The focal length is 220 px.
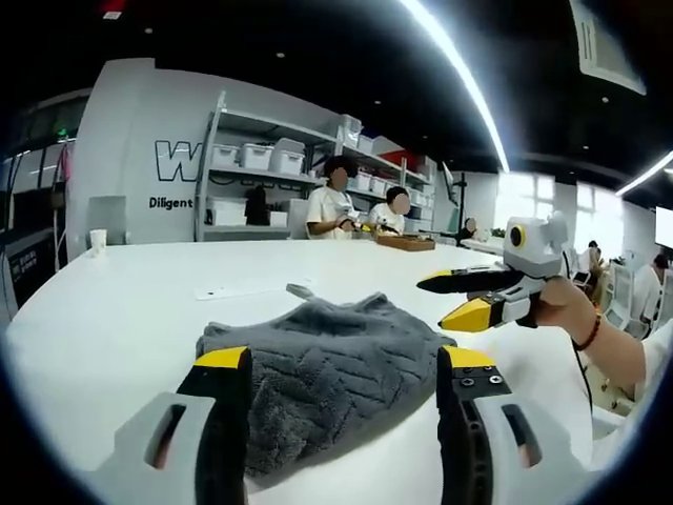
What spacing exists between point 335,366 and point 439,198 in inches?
233.58

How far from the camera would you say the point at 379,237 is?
1.380 m

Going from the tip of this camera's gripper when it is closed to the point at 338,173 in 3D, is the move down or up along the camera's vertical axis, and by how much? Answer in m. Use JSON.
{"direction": "up", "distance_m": 0.673}

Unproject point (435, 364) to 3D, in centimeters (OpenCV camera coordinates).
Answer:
(9.2, 10.8, 18.1)

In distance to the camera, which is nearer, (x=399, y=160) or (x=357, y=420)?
(x=357, y=420)

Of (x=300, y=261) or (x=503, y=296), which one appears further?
(x=300, y=261)

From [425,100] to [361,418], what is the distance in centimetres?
359.4

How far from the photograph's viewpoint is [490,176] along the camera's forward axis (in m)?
4.580

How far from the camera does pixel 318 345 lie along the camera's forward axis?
0.171 meters

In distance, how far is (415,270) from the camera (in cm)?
74.1

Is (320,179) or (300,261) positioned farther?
(320,179)

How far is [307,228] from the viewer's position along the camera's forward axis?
1701 millimetres

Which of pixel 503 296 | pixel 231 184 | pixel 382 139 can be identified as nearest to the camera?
pixel 503 296

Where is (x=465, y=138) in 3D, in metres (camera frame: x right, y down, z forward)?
(2.488, -2.261, 3.496)

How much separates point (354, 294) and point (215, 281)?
307 mm

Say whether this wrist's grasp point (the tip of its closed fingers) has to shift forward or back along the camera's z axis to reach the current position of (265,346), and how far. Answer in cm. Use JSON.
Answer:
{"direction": "forward", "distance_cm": 3.8}

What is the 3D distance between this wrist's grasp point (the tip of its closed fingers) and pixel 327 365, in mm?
39

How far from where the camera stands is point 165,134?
1.604 meters

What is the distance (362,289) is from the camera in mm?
496

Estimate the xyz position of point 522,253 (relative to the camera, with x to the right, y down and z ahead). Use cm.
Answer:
(22.2, 0.1, 20.5)

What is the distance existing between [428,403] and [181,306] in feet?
1.216

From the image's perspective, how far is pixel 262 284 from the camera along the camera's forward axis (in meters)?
0.457

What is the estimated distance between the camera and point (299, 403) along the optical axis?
120 millimetres

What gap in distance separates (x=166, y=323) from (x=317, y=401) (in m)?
0.255

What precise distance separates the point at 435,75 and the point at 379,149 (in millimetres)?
2150

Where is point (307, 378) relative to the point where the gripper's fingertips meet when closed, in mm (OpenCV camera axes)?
(-20, 36, 11)

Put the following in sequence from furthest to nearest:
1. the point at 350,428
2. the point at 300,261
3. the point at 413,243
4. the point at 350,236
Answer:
1. the point at 350,236
2. the point at 413,243
3. the point at 300,261
4. the point at 350,428
